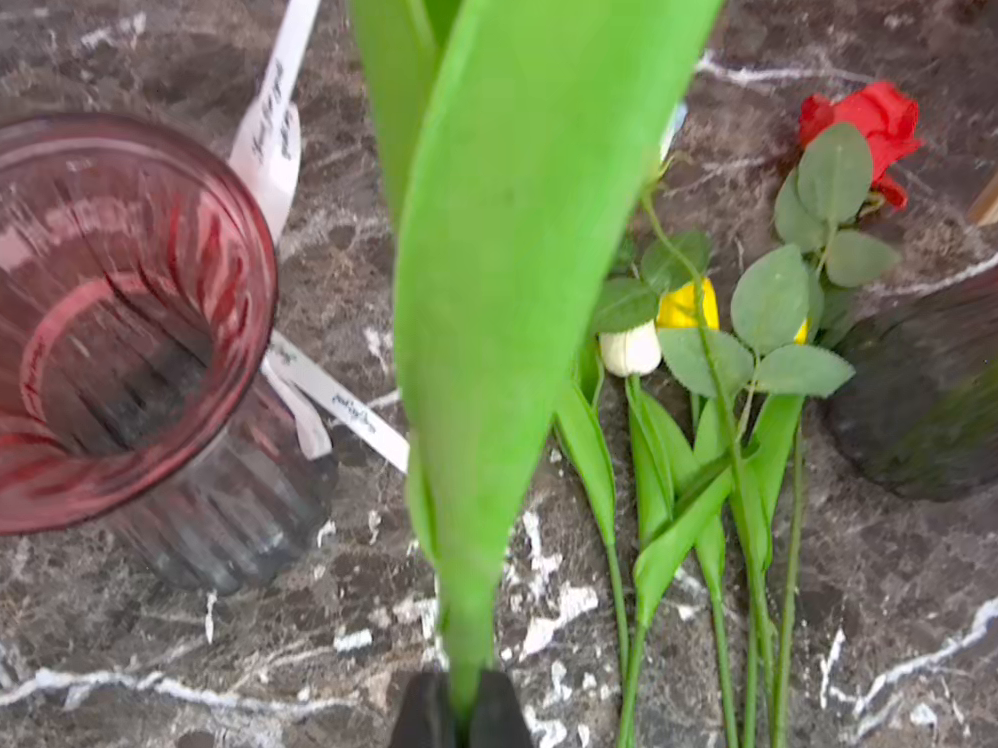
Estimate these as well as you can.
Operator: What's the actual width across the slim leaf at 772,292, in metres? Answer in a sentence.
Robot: The slim leaf at 772,292 measures 0.044m across.
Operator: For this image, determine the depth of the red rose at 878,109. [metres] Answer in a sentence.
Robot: Along the camera's viewing axis, the red rose at 878,109 is 0.413m out.
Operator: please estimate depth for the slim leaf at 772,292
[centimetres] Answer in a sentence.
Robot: The distance from the camera to the slim leaf at 772,292 is 37.8cm.
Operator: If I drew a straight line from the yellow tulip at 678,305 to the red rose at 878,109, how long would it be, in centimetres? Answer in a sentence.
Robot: The straight-line distance between the yellow tulip at 678,305 and the red rose at 878,109 is 17.8cm.
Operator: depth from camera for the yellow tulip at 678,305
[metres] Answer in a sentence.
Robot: The yellow tulip at 678,305 lies at roughly 0.384m from the camera.
